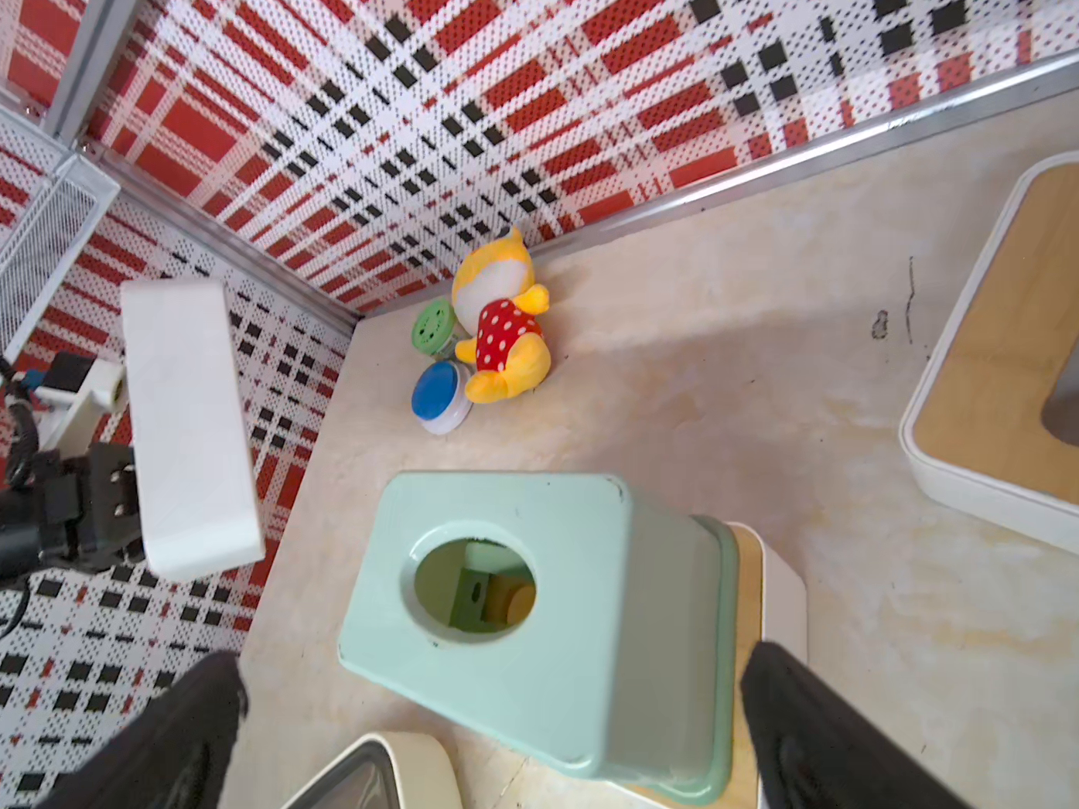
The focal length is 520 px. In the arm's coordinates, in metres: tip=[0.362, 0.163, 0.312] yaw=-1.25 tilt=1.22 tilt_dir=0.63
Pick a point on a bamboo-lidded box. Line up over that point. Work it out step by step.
Bamboo-lidded box: pixel (1060, 419)
Spot straight below the gripper: (838, 774)
Error right in the picture ≈ 0.150 m
Error up in the picture ≈ 0.124 m
Picture right, in the arm's axes = (cos(yaw), sin(yaw)) = (cos(-1.25), sin(-1.25)) = (0.315, -0.949)
Picture up, in the arm's axes = (-sin(yaw), cos(yaw)) = (0.949, 0.315)
Move = error right × picture right + error up × picture up = 0.150 × (0.315, -0.949) + 0.124 × (0.949, 0.315) = (0.165, -0.103) m
Goal = tip + move = (0.362, 0.163) + (0.165, -0.103) = (0.527, 0.060) m
Length of the move = √(0.165² + (-0.103)²) = 0.195 m
Lined up to begin with (within 0.02 m)? 0.195 ≥ 0.02, so no
